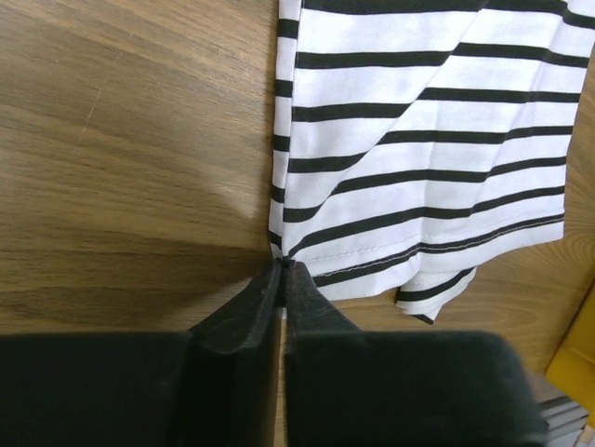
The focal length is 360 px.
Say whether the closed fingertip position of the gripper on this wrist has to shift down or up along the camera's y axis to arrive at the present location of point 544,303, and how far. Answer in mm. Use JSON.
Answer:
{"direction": "down", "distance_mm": 51}

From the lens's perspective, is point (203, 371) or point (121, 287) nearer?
point (203, 371)

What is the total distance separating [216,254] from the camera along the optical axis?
0.139 meters

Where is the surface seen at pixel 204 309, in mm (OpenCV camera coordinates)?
(-38, 32, 145)

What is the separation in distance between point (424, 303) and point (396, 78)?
0.118 meters

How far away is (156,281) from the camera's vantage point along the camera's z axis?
0.430 ft

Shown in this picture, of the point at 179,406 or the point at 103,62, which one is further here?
the point at 103,62

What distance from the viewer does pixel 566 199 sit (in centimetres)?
27.4

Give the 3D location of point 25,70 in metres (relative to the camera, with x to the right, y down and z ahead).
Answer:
(-0.070, -0.040, 0.092)

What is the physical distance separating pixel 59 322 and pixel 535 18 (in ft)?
0.736

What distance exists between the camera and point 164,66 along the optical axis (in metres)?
0.108

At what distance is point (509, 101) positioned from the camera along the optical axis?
0.550 feet

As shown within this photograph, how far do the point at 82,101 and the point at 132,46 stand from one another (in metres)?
0.021

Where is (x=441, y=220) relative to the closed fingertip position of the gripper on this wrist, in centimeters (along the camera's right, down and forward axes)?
(7.6, -2.0, 3.2)

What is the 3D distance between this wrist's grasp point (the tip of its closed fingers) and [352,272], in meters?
0.038

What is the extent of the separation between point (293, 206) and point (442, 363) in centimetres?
11.0

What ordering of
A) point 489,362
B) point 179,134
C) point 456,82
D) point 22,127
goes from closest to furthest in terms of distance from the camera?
1. point 489,362
2. point 22,127
3. point 179,134
4. point 456,82

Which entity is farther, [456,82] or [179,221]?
[456,82]

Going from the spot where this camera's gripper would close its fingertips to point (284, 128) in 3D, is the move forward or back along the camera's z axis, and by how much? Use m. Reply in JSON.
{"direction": "back", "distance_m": 0.019}

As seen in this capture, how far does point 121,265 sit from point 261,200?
5.4 cm

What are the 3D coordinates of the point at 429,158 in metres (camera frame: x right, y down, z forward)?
(0.061, -0.033, 0.171)

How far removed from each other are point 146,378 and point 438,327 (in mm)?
244

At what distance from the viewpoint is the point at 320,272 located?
0.535 feet

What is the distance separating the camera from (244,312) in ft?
0.296

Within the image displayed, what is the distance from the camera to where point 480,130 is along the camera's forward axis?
0.168 metres

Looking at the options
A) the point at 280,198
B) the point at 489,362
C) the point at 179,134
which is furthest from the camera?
the point at 280,198

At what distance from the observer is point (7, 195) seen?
0.327ft
